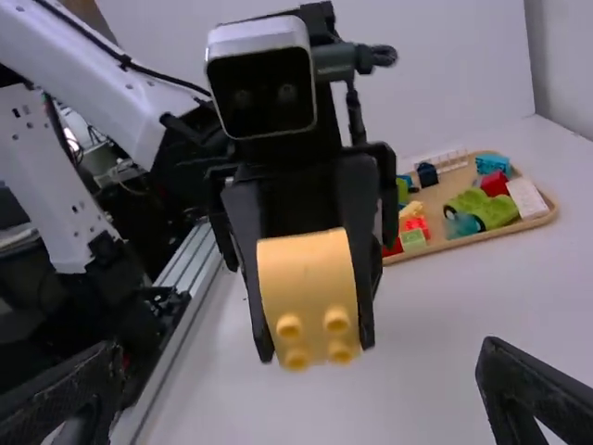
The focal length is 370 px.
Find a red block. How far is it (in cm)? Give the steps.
Location: (493, 184)
Endpoints: (481, 186), (506, 182)
Apparent size = √((506 - 481)² + (186 - 182)²) = 25 px
Real size ≈ 3.6 cm
Depth = focal length · real size / apparent size = 370 · 3.6 / 25 = 53.3 cm
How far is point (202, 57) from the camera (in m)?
0.746
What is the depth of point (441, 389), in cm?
33.4
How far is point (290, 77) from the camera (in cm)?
14.7
